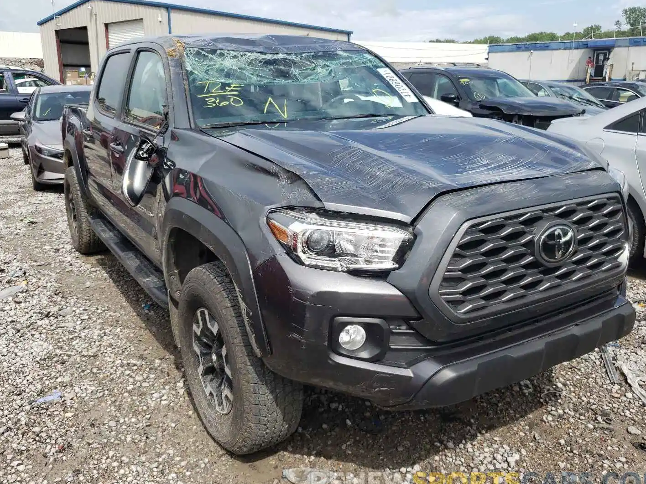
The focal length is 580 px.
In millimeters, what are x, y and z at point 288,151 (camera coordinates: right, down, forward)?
(-146, -383, 2434)

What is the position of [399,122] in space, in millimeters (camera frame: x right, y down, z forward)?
(418, -655, 3152)

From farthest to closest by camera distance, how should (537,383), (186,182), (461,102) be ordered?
1. (461,102)
2. (537,383)
3. (186,182)

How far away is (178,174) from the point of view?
2.73m

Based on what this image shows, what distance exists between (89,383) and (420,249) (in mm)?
2315

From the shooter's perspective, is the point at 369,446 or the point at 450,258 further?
the point at 369,446

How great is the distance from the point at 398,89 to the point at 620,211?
5.79 ft

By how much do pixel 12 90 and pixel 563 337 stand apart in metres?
14.4

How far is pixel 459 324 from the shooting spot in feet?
6.68

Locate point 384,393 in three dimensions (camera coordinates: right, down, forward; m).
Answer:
(0.22, 0.54, 2.06)

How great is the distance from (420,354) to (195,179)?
1.25 metres

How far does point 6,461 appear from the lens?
8.79ft

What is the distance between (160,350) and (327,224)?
6.97ft

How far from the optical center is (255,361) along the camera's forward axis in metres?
2.28

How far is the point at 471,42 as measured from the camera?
74.4 metres

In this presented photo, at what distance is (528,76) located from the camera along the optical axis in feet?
121

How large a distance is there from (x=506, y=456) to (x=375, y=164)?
4.87 ft

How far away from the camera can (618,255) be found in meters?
2.47

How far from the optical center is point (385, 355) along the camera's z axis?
2.05 m

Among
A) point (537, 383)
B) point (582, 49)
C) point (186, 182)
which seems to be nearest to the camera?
point (186, 182)

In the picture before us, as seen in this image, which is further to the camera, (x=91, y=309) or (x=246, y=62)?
(x=91, y=309)

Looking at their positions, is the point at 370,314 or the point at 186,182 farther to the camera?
the point at 186,182

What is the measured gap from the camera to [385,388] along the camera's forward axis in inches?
80.7
